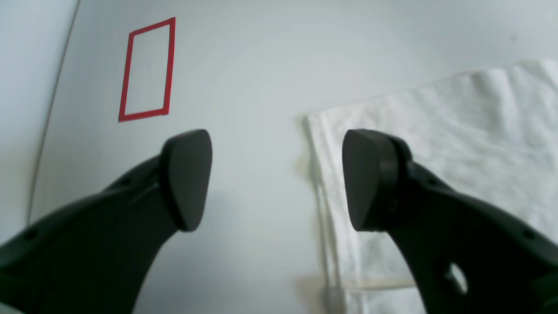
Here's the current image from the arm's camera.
> Say whether pixel (292, 145) is located less than 60 cm from the camera that shot this.
yep
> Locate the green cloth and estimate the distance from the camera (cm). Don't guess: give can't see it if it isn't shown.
can't see it
> Point to the pale bench, then give the depth in cm. Don't guess: give can't see it if it isn't shown.
(261, 66), 29.0 cm
> Locate a red outlined rectangle and estimate the distance from the camera (cm). Don't guess: give can't see it if it isn't shown.
(148, 70), 34.3 cm
> I want the one farther from the camera, pixel (188, 248) or pixel (362, 197).
pixel (188, 248)
